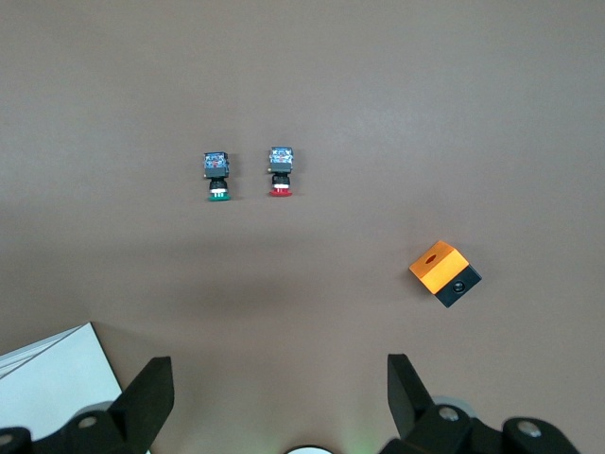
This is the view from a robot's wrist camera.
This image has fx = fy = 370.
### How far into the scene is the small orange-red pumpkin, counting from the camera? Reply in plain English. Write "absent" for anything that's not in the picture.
absent

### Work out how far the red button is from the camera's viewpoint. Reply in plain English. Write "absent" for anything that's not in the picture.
It's about 60.7 cm away.

